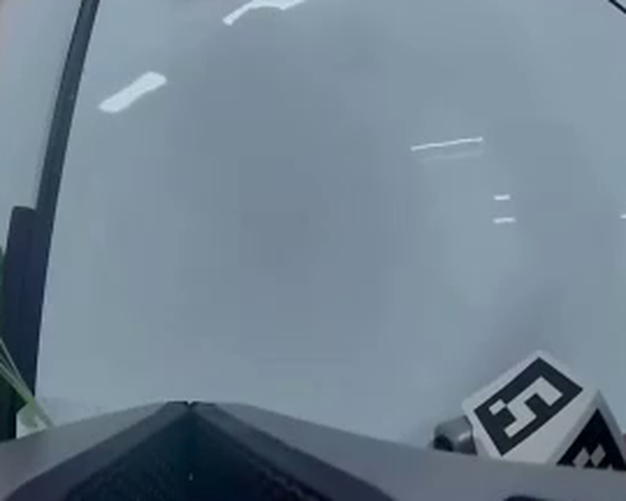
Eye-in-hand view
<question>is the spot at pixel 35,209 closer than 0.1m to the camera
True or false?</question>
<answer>False</answer>
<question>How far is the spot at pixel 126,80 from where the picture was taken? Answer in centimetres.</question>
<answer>27.4cm, roughly.</answer>
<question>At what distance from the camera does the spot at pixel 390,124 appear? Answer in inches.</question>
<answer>About 14.0in.</answer>
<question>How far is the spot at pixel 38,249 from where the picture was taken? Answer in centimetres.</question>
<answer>23.6cm.</answer>
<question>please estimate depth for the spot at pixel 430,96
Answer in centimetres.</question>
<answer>36.8cm.</answer>
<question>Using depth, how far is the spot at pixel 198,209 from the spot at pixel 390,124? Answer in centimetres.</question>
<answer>It comes to 21.3cm.</answer>
